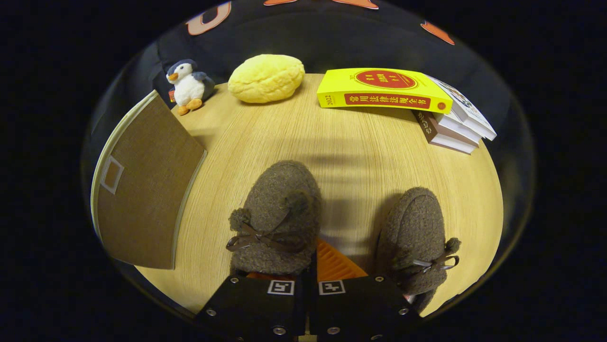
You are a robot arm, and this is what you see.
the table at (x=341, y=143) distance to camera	23.7 cm
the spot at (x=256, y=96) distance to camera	26.6 cm
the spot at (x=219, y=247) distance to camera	16.7 cm
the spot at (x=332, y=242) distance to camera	16.9 cm
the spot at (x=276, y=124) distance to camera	27.0 cm
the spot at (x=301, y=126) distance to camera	26.2 cm
